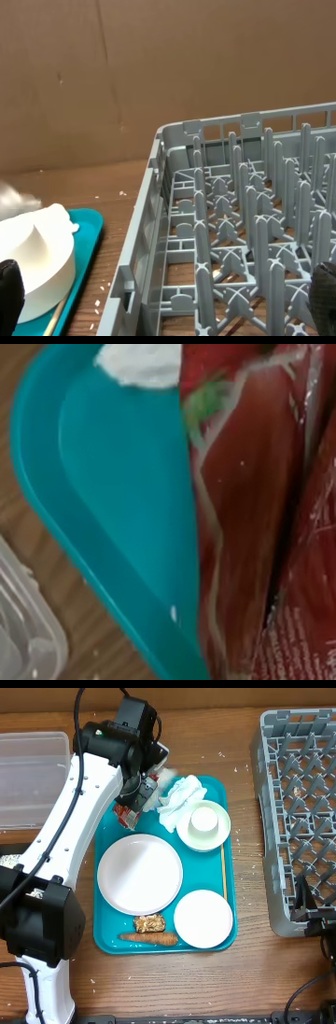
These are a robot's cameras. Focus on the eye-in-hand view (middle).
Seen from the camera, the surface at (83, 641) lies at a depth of 279 millimeters.
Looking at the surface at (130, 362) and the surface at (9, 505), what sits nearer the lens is the surface at (130, 362).
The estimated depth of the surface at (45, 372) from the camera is 240 millimeters.
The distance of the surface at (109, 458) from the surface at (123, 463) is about 7 millimeters.
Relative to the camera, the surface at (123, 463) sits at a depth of 251 millimeters.
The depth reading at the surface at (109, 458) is 252 millimeters.
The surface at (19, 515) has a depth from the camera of 276 millimeters.
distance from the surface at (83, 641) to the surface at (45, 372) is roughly 127 millimeters
